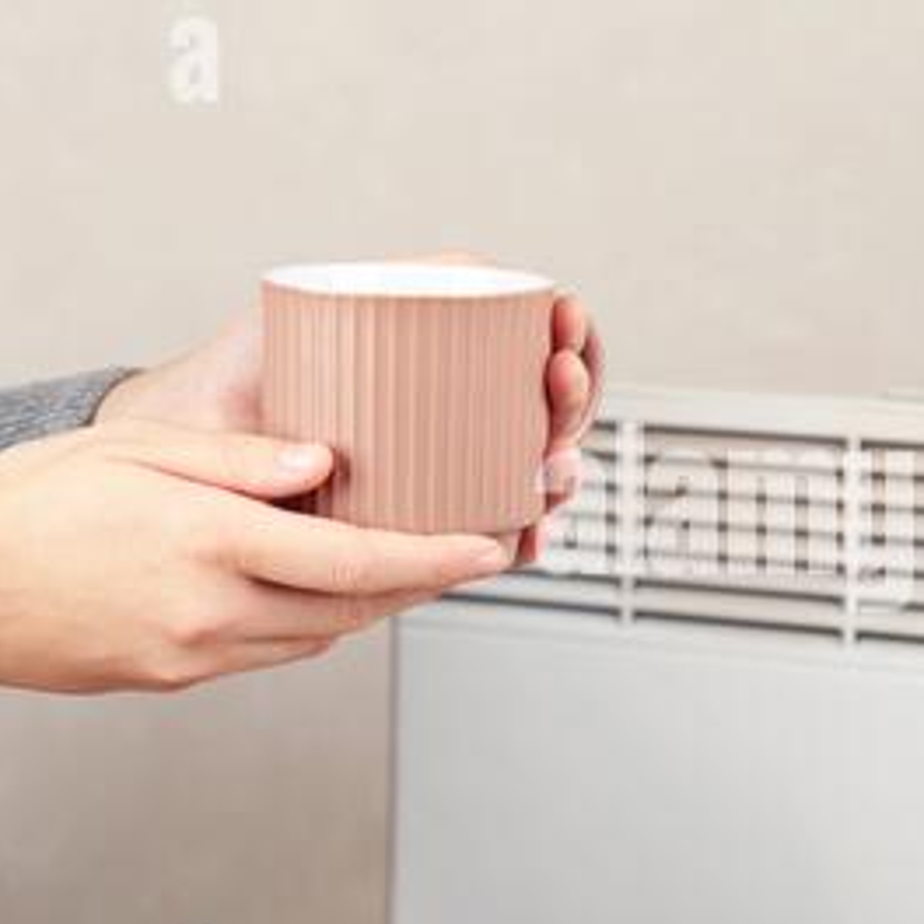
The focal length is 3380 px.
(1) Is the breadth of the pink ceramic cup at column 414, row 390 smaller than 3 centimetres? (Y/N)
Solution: N
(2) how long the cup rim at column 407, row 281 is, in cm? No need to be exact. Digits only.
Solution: 9
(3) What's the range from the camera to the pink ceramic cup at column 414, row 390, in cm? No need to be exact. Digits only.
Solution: 94
